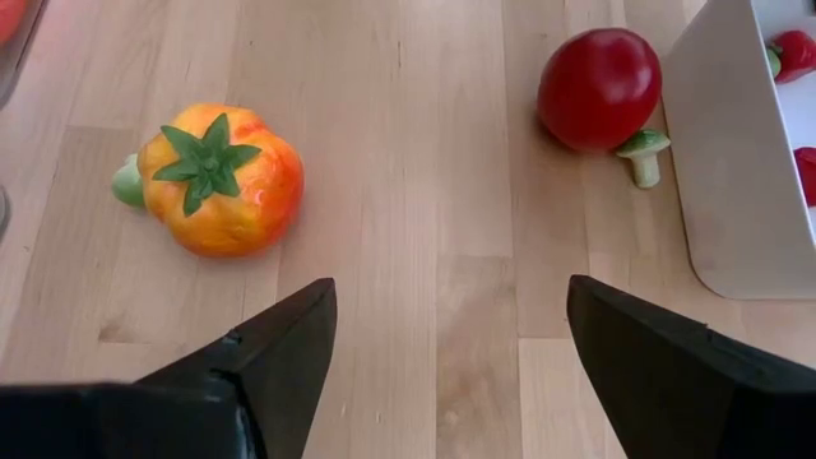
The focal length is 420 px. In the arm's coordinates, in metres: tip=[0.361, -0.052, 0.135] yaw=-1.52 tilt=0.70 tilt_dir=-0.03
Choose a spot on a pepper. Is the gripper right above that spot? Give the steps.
Pepper: at (217, 180)
Going straight down, the gripper lands at: (411, 344)
Gap right in the image ~ -0.095 m
Gap up in the image ~ 0.068 m
Image right, in the arm's axes = (cos(yaw), sin(yaw)) = (cos(-1.52), sin(-1.52)) = (0.051, -0.999)
Image up, in the arm's axes = (-sin(yaw), cos(yaw)) = (0.999, 0.051)
Move = gap right * image right + gap up * image up = -0.095 * (0.051, -0.999) + 0.068 * (0.999, 0.051) = (0.063, 0.098) m
Target = tip + move = (0.361, -0.052) + (0.063, 0.098) = (0.424, 0.046) m
Distance to move = sqrt(0.063**2 + 0.098**2) = 0.117 m
Lined up (within 0.02 m)? 0.117 >= 0.02, so no
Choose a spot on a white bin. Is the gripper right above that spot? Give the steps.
White bin: at (741, 123)
Going straight down, the gripper lands at: (411, 344)
Gap right in the image ~ 0.173 m
Gap up in the image ~ 0.109 m
Image right, in the arm's axes = (cos(yaw), sin(yaw)) = (cos(-1.52), sin(-1.52)) = (0.051, -0.999)
Image up, in the arm's axes = (-sin(yaw), cos(yaw)) = (0.999, 0.051)
Move = gap right * image right + gap up * image up = 0.173 * (0.051, -0.999) + 0.109 * (0.999, 0.051) = (0.118, -0.167) m
Target = tip + move = (0.361, -0.052) + (0.118, -0.167) = (0.479, -0.219) m
Distance to move = sqrt(0.118**2 + (-0.167)**2) = 0.204 m
Lined up (within 0.02 m)? 0.204 >= 0.02, so no
